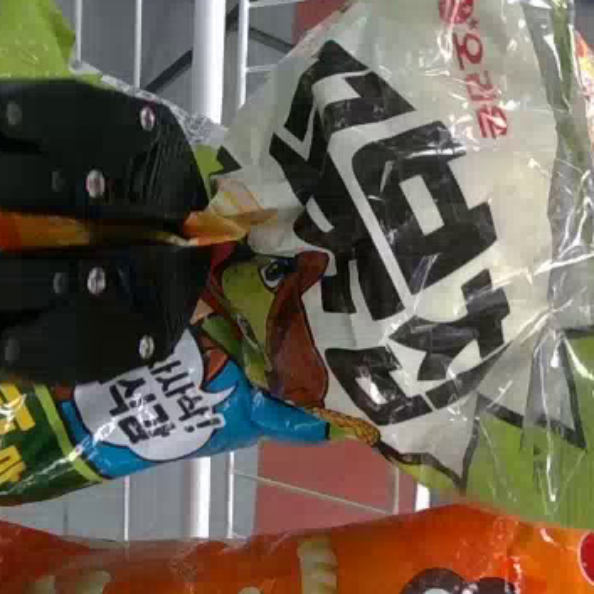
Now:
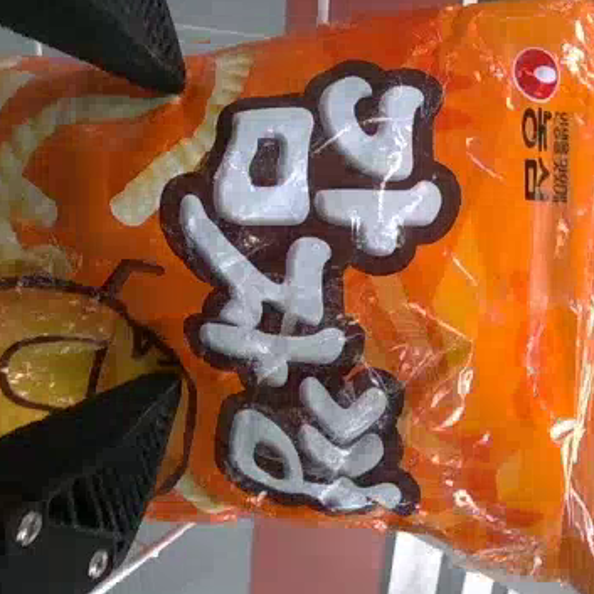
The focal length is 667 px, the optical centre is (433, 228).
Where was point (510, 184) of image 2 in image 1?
out of view
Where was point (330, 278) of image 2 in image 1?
out of view
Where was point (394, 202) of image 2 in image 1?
out of view
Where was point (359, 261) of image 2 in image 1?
out of view
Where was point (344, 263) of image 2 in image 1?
out of view
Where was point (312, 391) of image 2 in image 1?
out of view
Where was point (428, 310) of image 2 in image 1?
out of view
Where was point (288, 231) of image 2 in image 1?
out of view
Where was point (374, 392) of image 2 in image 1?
out of view
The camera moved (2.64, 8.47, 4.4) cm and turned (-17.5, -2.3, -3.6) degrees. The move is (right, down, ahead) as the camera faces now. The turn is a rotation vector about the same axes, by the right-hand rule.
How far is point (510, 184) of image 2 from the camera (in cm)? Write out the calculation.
In image 1: out of view, so can't triangulate
Estimated depth ≈ 16.3 cm
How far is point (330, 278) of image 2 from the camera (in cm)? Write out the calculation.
In image 1: out of view, so can't triangulate
Estimated depth ≈ 15.7 cm
